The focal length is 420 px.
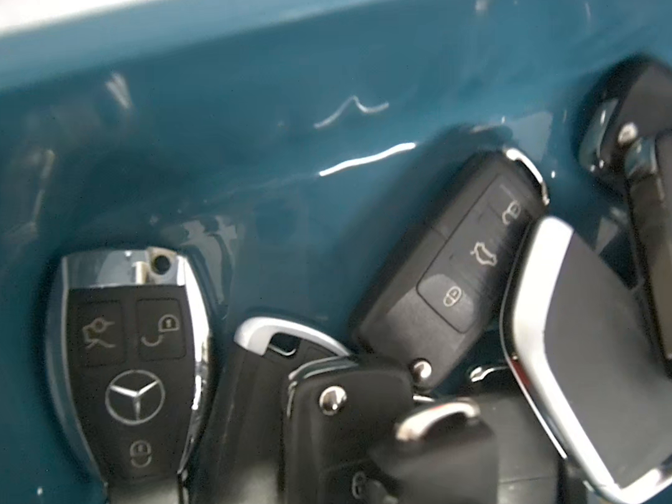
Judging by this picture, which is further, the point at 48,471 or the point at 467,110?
the point at 467,110

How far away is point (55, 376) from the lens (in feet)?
0.302

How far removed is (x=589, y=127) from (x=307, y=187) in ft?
0.282

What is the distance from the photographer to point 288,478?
0.294 ft

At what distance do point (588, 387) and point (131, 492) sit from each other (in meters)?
0.115

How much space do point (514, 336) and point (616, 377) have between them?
0.029m

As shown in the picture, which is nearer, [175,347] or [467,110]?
[175,347]

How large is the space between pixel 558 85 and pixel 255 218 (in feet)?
0.308

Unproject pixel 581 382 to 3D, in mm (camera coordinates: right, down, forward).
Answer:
(62, 31, 101)

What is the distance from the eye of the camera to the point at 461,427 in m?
0.088

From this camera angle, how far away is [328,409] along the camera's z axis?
0.090m

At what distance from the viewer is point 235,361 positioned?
0.336 ft

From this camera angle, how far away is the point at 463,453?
8.4 centimetres

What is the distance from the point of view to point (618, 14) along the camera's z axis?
3.95 inches

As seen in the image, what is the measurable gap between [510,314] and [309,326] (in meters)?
0.051

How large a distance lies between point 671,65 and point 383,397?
0.417 feet

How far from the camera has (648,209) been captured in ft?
0.348

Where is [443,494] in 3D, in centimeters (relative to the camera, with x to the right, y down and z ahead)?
(2.3, 4.8, 8.2)

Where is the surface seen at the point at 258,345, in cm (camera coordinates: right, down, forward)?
(-1.9, 2.2, 10.4)

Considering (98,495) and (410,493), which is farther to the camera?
(98,495)

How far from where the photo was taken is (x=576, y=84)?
12.6 cm
